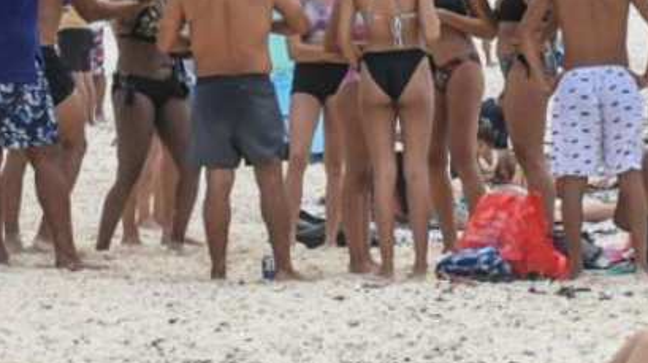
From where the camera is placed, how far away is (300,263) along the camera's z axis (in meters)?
20.1

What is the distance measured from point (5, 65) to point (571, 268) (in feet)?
7.24

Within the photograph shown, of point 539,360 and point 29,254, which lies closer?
point 539,360

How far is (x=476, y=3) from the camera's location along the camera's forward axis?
19.2m

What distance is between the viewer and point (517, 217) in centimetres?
1844

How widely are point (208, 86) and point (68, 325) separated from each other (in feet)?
7.12

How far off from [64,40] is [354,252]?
10.7 feet

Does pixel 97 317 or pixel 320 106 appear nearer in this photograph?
pixel 97 317

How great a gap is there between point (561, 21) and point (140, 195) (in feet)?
14.1

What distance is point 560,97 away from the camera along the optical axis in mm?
18324

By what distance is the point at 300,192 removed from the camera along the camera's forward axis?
19924mm

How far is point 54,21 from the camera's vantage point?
19.6 metres

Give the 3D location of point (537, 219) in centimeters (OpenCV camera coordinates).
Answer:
(78, 14, 1841)

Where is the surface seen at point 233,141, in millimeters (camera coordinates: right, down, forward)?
(-332, -145, 18575)

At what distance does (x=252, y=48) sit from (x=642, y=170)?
1.48 metres

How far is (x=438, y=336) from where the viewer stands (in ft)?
51.9

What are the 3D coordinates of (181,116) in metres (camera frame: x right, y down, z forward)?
(-0.56, -0.26, 20.01)

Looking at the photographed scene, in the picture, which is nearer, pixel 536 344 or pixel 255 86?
pixel 536 344

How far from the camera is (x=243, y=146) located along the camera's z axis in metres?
18.5

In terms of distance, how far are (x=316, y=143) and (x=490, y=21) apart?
8703 mm

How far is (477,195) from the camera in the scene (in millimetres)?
19980
